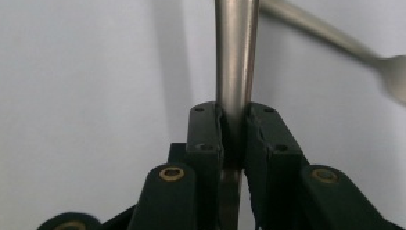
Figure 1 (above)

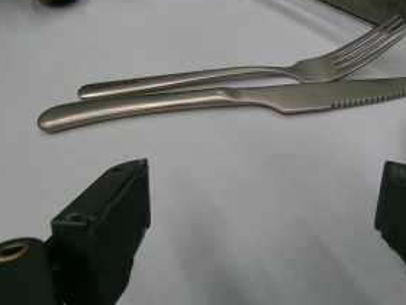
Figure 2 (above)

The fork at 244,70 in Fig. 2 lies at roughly 7.3 inches from the camera.
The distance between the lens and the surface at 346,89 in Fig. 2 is 6.4 inches.
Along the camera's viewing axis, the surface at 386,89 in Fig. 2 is 6.2 inches out.
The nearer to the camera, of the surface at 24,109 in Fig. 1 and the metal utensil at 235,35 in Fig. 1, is the metal utensil at 235,35 in Fig. 1.
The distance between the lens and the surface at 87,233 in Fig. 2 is 2.5 inches.
